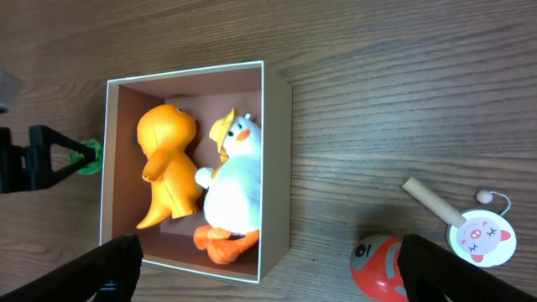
In the camera image, if the gripper moves a little to the right, is it moving away from or toward the red toy?
toward
Does the red toy come before or after the image centre in a right-to-left scan?
before
